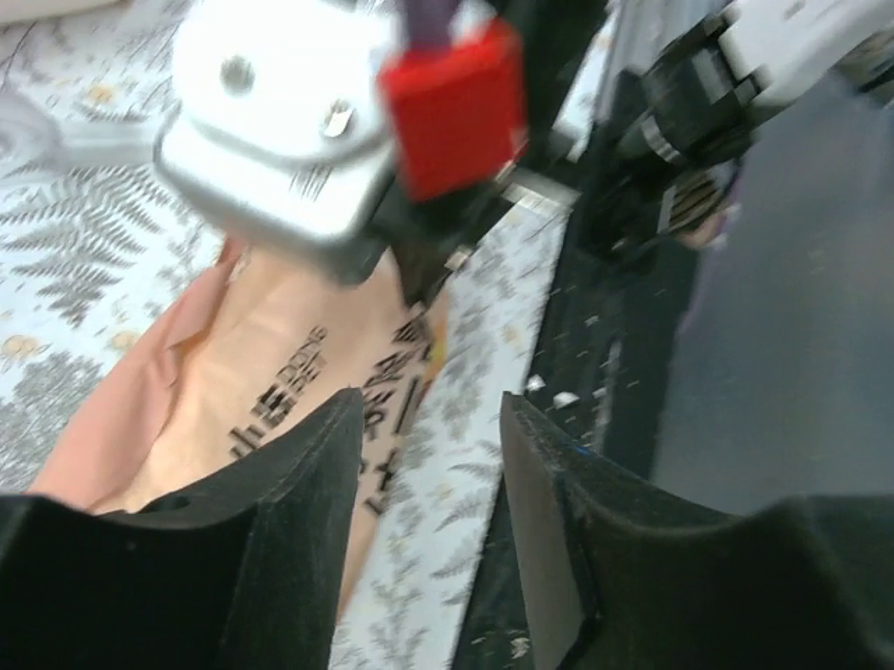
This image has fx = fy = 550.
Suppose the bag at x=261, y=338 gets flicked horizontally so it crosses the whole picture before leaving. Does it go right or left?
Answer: right
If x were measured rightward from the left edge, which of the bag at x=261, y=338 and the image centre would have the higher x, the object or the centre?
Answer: the centre
